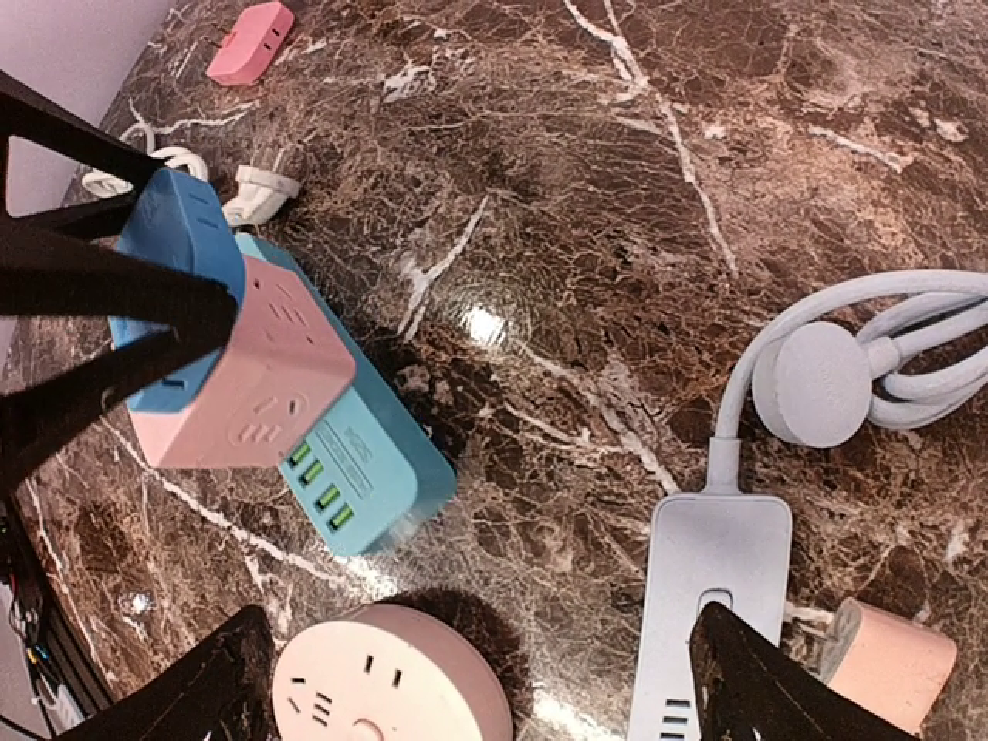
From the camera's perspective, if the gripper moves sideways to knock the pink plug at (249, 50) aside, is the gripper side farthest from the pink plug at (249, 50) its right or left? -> right
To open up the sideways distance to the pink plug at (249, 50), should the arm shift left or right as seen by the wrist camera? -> right
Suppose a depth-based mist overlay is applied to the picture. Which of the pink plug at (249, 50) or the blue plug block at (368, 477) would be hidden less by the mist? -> the blue plug block
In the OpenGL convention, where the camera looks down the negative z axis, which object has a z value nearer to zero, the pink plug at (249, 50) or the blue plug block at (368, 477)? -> the blue plug block
